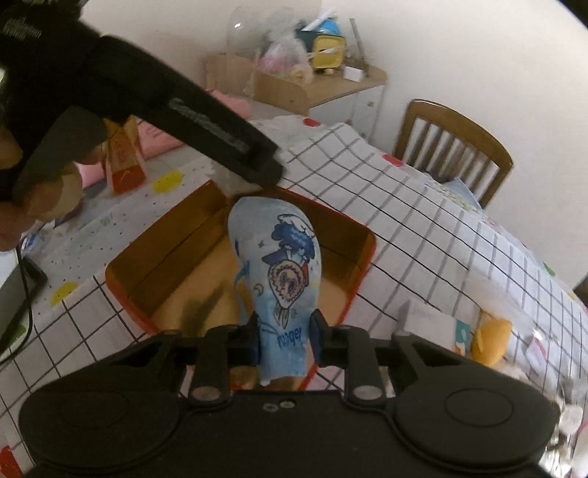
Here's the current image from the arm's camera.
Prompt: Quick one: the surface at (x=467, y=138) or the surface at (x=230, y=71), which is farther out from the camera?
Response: surface at (x=467, y=138)

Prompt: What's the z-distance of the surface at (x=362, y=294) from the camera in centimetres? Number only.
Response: 28.1

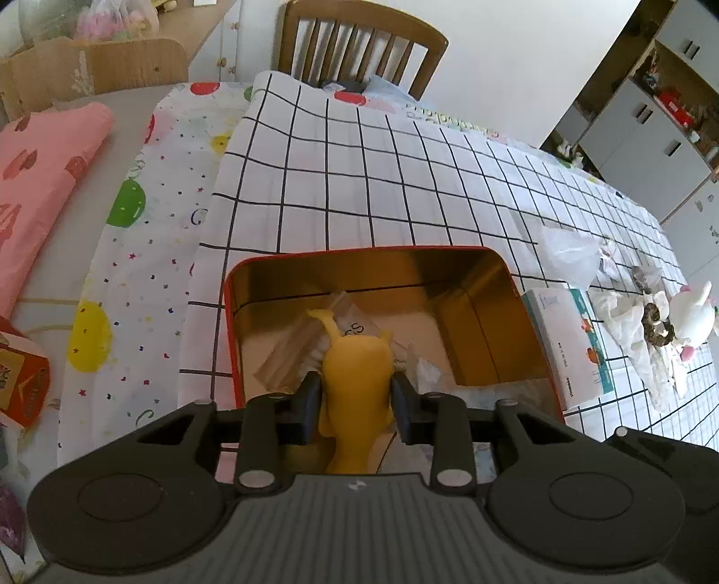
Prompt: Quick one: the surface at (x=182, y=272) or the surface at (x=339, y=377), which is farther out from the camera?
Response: surface at (x=182, y=272)

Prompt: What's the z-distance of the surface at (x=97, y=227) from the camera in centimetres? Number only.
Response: 21.4

